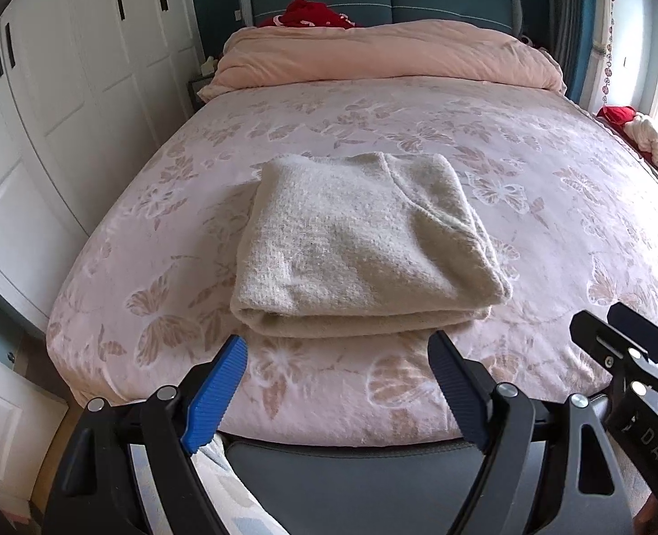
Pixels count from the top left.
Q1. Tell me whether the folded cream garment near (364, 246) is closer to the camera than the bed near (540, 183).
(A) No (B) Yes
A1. B

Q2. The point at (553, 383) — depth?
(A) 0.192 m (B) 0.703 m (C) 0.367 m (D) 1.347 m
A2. A

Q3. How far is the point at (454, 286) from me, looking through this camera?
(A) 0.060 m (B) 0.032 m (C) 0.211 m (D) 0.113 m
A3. C

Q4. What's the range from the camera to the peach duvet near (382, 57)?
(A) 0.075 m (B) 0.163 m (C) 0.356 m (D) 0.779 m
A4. D

